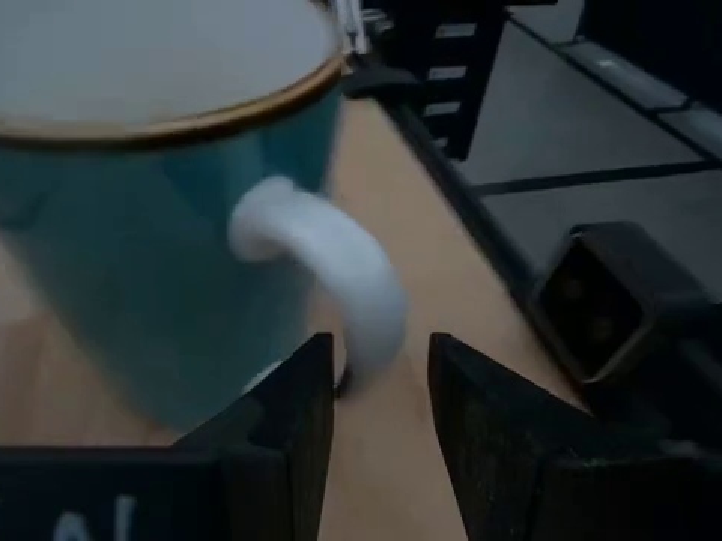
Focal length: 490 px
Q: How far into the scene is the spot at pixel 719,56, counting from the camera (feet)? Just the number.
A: 7.0
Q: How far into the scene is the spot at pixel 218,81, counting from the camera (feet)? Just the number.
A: 0.3
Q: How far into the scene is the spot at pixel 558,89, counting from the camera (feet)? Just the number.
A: 8.0
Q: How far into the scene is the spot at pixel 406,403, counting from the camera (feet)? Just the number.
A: 0.6
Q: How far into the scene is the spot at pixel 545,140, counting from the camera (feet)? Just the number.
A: 6.7
